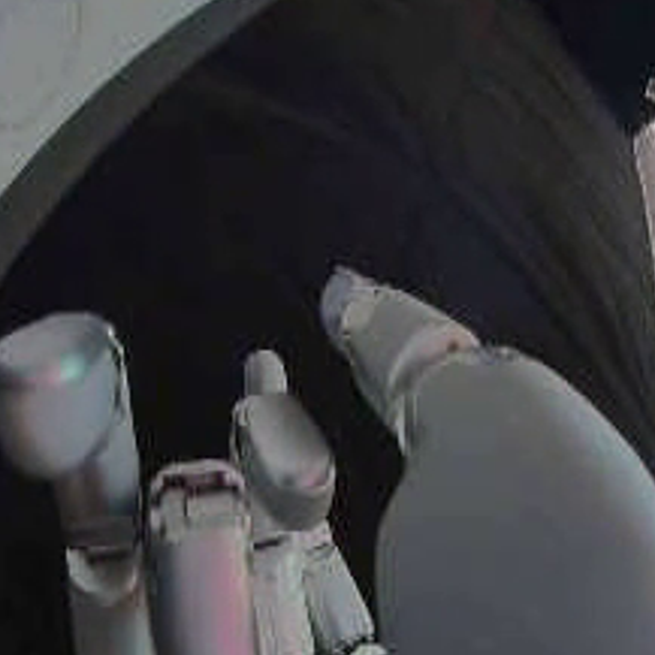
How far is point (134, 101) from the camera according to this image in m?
0.291

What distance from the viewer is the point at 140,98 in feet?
0.974

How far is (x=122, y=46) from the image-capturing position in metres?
0.231

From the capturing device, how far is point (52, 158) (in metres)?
0.229
